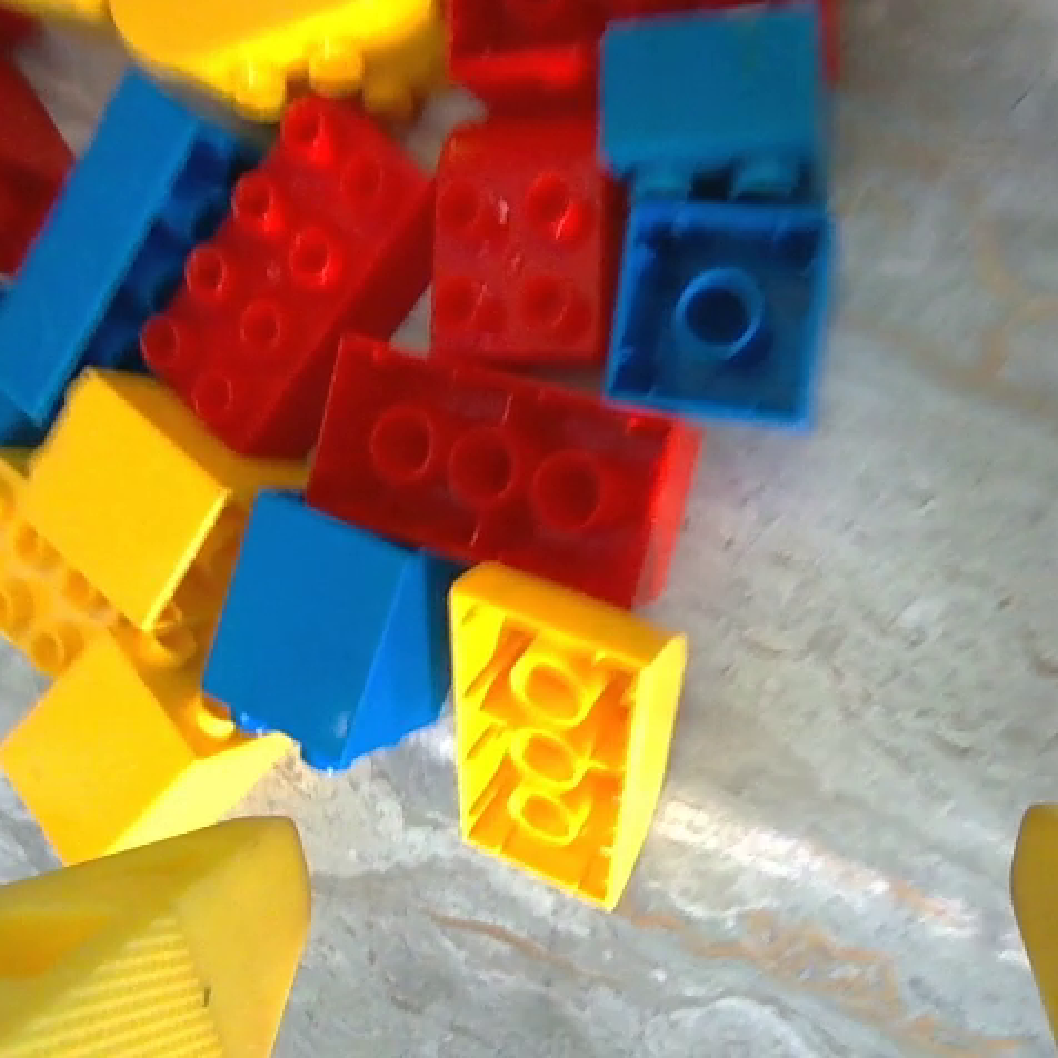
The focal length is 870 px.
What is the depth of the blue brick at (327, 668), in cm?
14.9
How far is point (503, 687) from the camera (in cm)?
13.8
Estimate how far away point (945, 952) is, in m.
0.15
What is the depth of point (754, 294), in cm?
13.5
